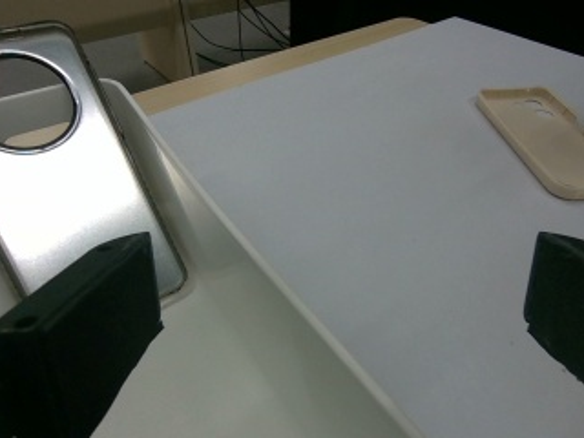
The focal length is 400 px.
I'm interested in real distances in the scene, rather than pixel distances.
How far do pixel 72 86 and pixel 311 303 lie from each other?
184mm

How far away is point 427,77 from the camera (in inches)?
17.87

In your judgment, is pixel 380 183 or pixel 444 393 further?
pixel 380 183

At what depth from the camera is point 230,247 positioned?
6.07 inches

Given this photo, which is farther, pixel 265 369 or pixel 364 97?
pixel 364 97

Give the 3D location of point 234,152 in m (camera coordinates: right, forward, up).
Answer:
(-0.050, 0.348, 0.058)

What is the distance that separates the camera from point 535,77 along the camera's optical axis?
45.2 centimetres

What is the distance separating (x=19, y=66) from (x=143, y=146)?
9.0 centimetres

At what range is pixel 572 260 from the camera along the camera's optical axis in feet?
0.241

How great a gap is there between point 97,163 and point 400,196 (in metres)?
0.209

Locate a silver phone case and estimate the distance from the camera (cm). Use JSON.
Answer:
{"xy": [41, 156], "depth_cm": 22.1}

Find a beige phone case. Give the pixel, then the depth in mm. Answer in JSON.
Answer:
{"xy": [563, 145], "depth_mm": 350}

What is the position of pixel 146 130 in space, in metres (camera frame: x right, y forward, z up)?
(-0.072, 0.200, 0.044)

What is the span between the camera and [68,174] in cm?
22.4

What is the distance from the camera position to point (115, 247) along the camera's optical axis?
0.086 meters

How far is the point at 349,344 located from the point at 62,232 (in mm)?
167

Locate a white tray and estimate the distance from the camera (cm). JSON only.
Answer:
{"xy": [225, 247], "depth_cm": 16.0}

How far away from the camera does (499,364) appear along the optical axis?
20.6 centimetres

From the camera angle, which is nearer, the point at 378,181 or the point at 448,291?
the point at 448,291

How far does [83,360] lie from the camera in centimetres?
6.8
